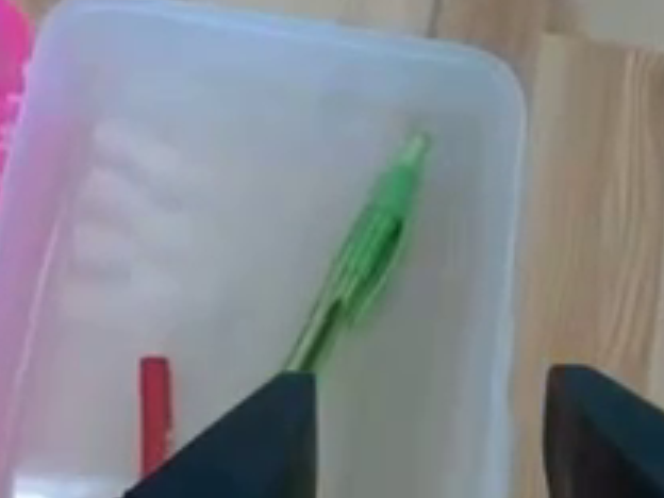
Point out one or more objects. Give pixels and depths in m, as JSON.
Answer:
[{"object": "supply box", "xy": [432, 106], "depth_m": 0.299}, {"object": "green pen", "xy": [365, 253], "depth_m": 0.286}]

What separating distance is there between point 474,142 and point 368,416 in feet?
0.28

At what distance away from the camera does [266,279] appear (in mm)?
289

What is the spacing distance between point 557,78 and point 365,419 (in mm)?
121

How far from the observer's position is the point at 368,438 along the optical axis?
0.907ft

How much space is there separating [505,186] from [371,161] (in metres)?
0.05

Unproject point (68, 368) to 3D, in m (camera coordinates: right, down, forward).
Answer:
(-0.071, 0.032, 0.278)

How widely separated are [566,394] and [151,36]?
0.708 feet

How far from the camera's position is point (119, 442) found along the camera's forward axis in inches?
10.75

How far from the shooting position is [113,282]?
28.7 centimetres

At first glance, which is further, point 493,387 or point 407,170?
point 407,170

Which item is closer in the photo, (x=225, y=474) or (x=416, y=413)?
(x=225, y=474)

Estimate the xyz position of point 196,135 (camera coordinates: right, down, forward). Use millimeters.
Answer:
(-39, -33, 302)

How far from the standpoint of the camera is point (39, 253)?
11.05 inches

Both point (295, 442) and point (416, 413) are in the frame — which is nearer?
point (295, 442)

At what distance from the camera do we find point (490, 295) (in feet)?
0.88

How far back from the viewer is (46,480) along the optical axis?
269 millimetres

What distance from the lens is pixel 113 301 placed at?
0.935 feet
